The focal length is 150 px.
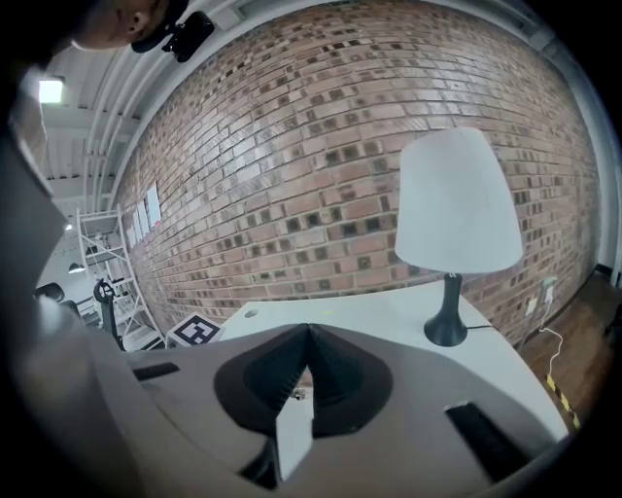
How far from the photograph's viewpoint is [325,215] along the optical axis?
0.471 metres

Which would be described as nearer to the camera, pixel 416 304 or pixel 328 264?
pixel 416 304

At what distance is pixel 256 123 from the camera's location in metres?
0.450

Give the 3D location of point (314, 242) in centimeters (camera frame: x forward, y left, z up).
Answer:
(49.9, -1.3, 1.5)

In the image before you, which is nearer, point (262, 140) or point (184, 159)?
point (262, 140)

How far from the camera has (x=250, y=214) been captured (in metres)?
0.538

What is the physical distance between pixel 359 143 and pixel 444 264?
433 mm

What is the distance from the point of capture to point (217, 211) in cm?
57.4

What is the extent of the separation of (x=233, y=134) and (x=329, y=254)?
2.046 feet

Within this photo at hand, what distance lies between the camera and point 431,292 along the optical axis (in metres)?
0.352

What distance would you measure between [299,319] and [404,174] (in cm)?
45.0

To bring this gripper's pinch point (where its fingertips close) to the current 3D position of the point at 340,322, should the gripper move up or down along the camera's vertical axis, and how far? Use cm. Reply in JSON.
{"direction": "down", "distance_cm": 15.4}

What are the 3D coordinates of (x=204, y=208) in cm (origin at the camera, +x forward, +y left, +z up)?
(58.9, 49.6, 18.0)

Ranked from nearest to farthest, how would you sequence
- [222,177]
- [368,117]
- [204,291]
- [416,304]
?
[416,304]
[368,117]
[222,177]
[204,291]

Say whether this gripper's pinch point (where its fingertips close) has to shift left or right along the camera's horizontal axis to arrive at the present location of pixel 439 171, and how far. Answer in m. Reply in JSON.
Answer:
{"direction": "right", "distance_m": 0.164}

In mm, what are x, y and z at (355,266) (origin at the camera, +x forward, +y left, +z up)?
(480, -151, -64)

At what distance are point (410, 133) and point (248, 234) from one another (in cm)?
67.9

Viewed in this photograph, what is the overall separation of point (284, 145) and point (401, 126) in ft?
1.302

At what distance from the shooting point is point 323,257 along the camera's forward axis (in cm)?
50.3

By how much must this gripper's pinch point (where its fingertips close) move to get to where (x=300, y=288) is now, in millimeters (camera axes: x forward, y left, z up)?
(443, 30, -106)

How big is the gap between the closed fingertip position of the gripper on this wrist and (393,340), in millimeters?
284

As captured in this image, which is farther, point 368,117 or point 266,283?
point 266,283

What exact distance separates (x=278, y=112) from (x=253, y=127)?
0.115 metres

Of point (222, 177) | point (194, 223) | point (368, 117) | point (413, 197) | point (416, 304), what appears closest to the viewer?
point (413, 197)

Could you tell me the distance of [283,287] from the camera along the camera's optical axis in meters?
0.569

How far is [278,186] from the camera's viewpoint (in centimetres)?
48.9

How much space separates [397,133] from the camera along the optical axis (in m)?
0.354
